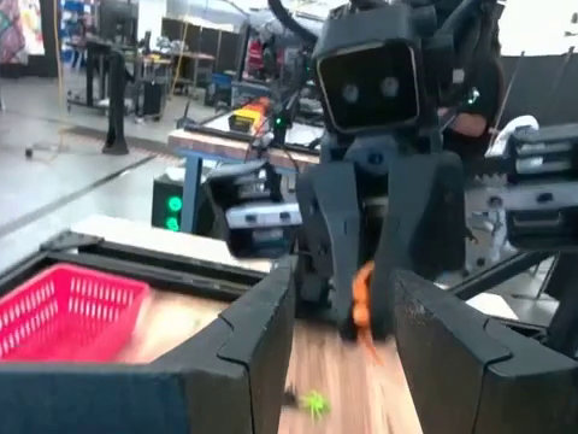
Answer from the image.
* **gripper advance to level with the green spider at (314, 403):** 0.221 m.
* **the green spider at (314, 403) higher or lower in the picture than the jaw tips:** Lower.
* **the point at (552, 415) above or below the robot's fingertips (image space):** Below.
